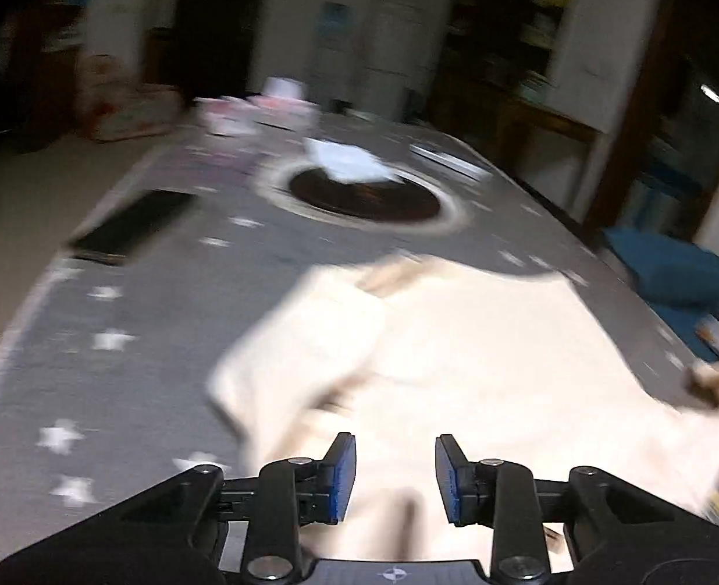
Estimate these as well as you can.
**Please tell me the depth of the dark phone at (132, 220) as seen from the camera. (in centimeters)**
Approx. 41.5 cm

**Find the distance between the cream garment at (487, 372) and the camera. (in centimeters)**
Approx. 30.5 cm

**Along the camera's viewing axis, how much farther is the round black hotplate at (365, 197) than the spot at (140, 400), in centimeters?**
Approx. 36.1 cm

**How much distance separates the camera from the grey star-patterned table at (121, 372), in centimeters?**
Approx. 25.2 cm

